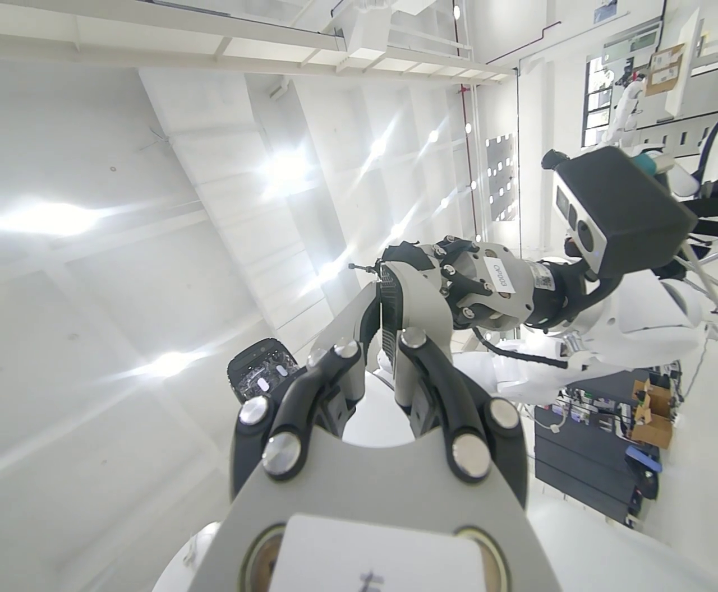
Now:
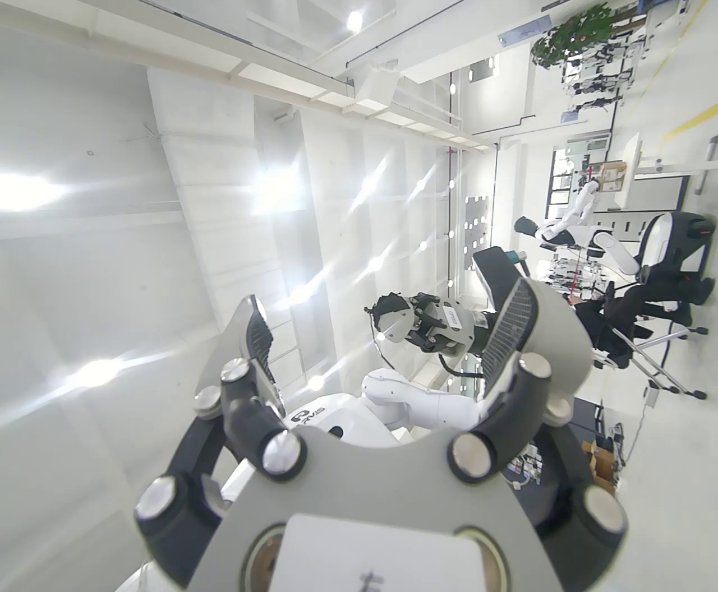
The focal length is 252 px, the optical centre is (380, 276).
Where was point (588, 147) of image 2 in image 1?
[632, 48]
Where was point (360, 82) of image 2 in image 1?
[349, 30]
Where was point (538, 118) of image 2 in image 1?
[565, 24]
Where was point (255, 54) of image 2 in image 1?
[235, 26]
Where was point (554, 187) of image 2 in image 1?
[590, 107]
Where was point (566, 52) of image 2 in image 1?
out of view
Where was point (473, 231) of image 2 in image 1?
[498, 178]
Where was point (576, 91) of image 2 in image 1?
out of view
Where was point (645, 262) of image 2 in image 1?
[706, 178]
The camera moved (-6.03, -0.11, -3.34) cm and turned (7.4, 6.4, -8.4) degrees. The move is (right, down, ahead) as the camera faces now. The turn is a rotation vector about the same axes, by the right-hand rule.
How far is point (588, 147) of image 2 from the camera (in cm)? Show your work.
Match in image 1: (632, 48)
Lens distortion: small
Without the rotation = (632, 48) rotated by (-7.4, -6.4, 8.4) degrees = (586, 148)
Parallax in x = 586 - 588 = -2 px, too small to triangulate
Estimated depth ~ 590.9 cm
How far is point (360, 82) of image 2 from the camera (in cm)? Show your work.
Match in image 1: (349, 30)
Lens distortion: small
Without the rotation = (349, 30) rotated by (-7.4, -6.4, 8.4) degrees = (356, 81)
Parallax in x = 356 - 360 = -4 px, too small to triangulate
Estimated depth ~ 516.4 cm
